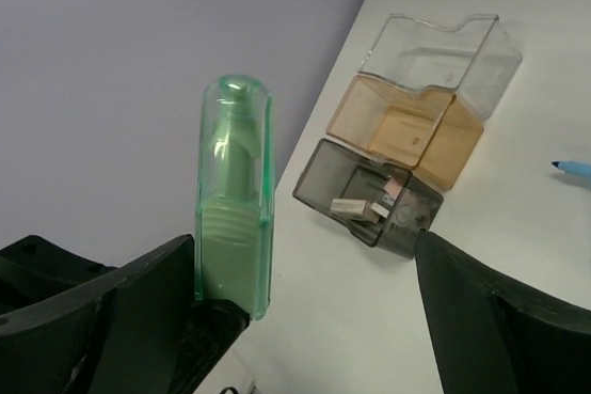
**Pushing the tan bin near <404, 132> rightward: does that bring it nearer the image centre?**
No.

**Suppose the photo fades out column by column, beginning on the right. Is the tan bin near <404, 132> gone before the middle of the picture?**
Yes.

